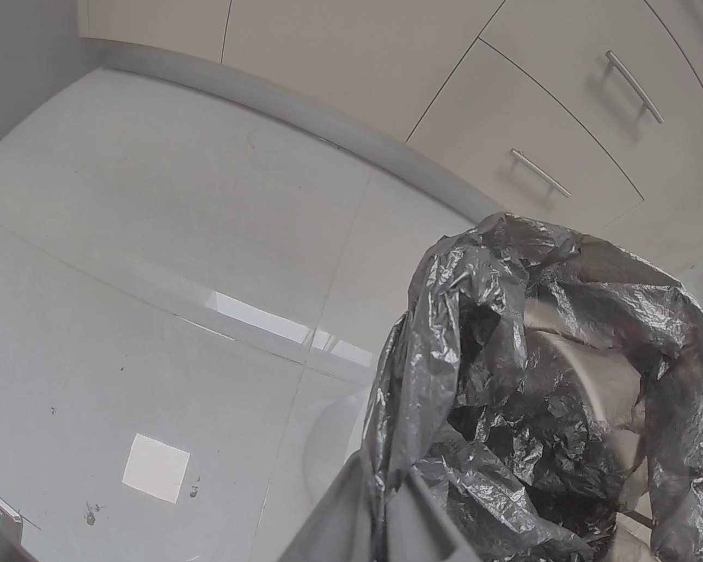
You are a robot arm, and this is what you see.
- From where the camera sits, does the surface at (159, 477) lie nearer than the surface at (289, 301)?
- Yes
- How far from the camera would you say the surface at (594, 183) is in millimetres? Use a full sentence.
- The distance from the camera to the surface at (594, 183) comes out to 414mm.
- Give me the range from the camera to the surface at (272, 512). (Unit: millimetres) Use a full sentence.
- In this image, the depth of the surface at (272, 512) is roughly 258mm.
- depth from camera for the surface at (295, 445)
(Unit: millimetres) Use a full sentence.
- Seen from the camera, the surface at (295, 445) lies at a depth of 307mm.
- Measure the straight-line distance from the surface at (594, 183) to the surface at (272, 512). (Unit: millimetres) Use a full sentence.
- The surface at (272, 512) lies at a distance from the surface at (594, 183) of about 743mm.
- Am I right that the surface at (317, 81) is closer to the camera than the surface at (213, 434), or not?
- No
